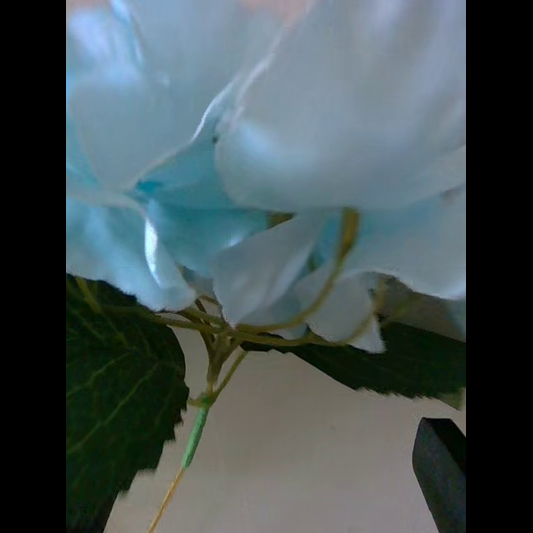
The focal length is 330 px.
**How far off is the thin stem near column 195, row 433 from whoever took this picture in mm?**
Approximately 146 millimetres

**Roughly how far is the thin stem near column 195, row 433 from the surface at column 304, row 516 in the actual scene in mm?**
Approximately 61 millimetres

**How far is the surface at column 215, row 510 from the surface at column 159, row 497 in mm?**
Approximately 26 millimetres

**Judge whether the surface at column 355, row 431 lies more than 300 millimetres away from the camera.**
No

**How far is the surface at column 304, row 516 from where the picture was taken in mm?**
Approximately 145 millimetres

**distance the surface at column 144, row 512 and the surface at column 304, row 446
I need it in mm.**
Approximately 81 millimetres

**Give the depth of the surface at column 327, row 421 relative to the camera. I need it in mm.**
Approximately 141 millimetres

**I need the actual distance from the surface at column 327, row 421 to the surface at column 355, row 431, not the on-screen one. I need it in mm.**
Approximately 13 millimetres

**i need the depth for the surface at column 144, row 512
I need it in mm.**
Approximately 150 millimetres

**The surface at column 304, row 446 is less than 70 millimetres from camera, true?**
No

